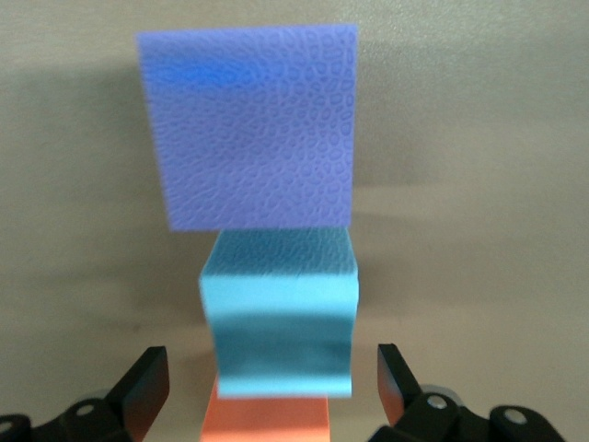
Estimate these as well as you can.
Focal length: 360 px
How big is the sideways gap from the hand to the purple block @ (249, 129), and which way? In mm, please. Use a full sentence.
For the fingers to line up with the purple block @ (249, 129), the hand should shift 4 mm to the left.

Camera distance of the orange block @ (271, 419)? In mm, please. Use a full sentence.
The z-distance from the camera to the orange block @ (271, 419) is 177 mm.

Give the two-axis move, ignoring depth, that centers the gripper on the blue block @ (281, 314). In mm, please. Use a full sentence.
The planar move that aligns the end effector with the blue block @ (281, 314) is 5 mm to the right and 28 mm up.

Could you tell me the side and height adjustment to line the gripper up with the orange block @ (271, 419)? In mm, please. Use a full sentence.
The end effector points straight at the orange block @ (271, 419) after shifting 2 mm to the left and 40 mm down.

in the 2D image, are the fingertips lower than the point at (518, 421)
No.

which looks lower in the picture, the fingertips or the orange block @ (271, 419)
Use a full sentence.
The orange block @ (271, 419) is lower in the picture.

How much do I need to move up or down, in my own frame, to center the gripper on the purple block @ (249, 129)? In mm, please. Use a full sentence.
To line the gripper up with the purple block @ (249, 129) in its own frame, it must move 94 mm up.

